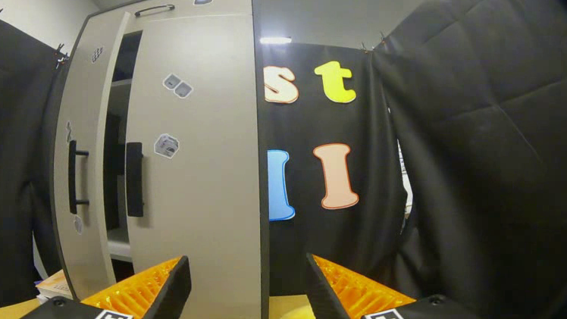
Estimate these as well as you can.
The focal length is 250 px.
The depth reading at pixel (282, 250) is 895 mm.
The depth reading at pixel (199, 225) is 423 mm.
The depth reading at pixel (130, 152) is 404 mm.
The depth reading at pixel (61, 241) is 372 mm.
